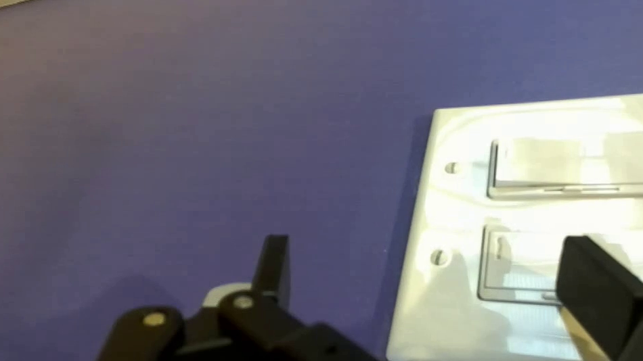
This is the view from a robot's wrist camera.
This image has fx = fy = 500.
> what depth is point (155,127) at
33.6 cm
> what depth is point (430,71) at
27.8 cm
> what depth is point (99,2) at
61.6 cm
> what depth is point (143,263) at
24.7 cm
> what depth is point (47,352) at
22.8 cm
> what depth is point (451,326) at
16.9 cm
